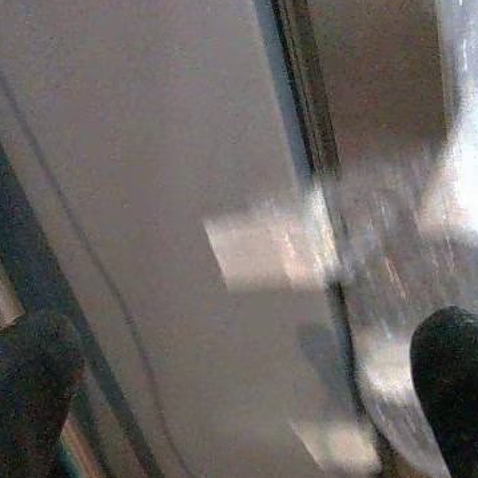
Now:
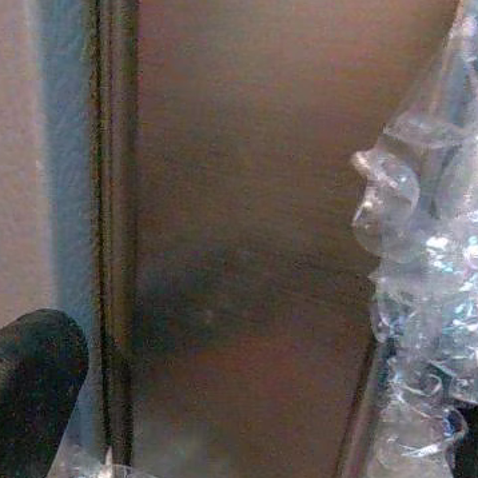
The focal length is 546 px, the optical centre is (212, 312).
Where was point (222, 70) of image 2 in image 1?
out of view
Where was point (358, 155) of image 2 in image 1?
out of view
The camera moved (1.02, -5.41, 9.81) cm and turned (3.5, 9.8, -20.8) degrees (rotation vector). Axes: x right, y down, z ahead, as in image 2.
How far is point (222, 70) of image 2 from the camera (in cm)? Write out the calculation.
Match in image 1: out of view, so can't triangulate
Estimated depth ≈ 7.9 cm
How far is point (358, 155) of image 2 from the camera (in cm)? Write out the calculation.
Match in image 1: out of view, so can't triangulate
Estimated depth ≈ 7.3 cm
